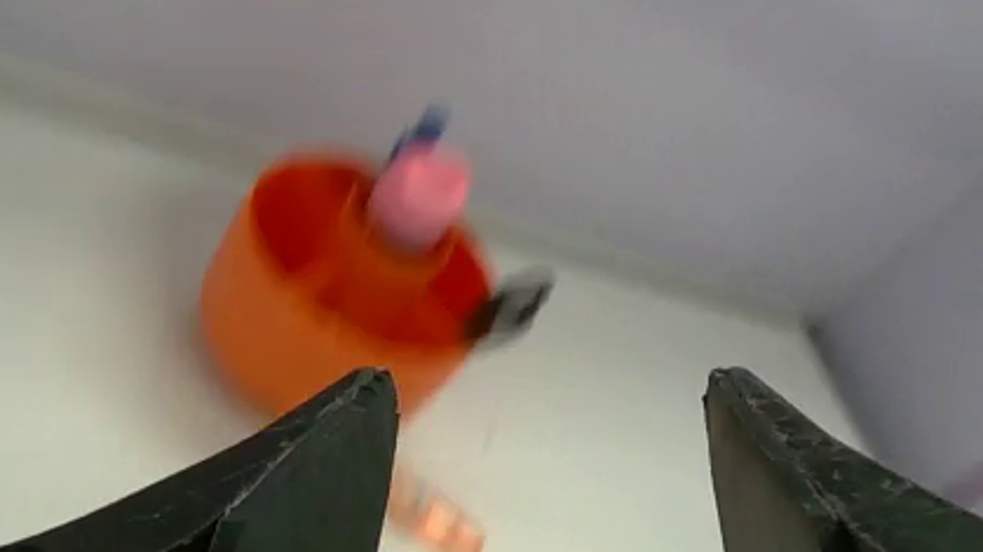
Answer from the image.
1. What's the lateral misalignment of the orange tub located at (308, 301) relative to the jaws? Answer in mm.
For the orange tub located at (308, 301): 133 millimetres to the left.
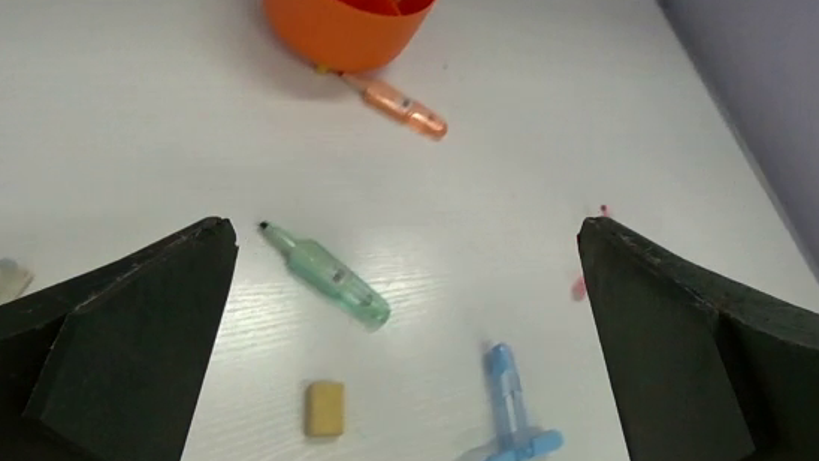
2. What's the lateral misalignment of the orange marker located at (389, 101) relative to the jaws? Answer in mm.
For the orange marker located at (389, 101): 29 millimetres to the left.
